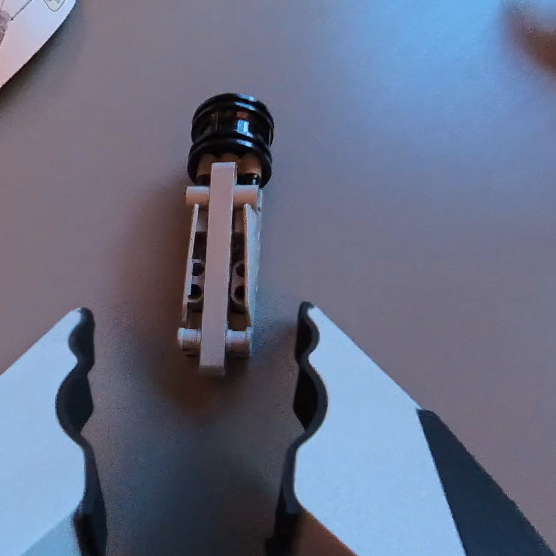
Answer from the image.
> Please tell me the depth of the grey table located at [412, 222] as seen from the camera. I need it in meters. Answer in JSON.
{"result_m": 0.175}
> Please tell me the depth of the black wheel located at [231, 132] as seen from the camera. I need it in meters. Answer in JSON.
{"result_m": 0.159}
> Please tell me the depth of the small grey brick assembly located at [220, 266] as seen from the camera. I need it in meters. Answer in JSON.
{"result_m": 0.143}
> Please tell me the depth of the spot at [502, 32] as seen from the camera. I need it in meters. Answer in JSON.
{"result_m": 0.210}
> Please tell me the depth of the spot at [109, 437] as seen from the camera. I need it in meters. Answer in JSON.
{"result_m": 0.140}
> Please tell me the depth of the spot at [169, 149] as seen from the camera. I need it in meters. Answer in JSON.
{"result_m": 0.193}
> What's the z-distance of the spot at [366, 145] from the camera (meters)? Answer in JSON.
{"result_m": 0.190}
> the spot at [303, 97] vs the spot at [331, 528], which is further away
Answer in JSON.
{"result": "spot at [303, 97]"}
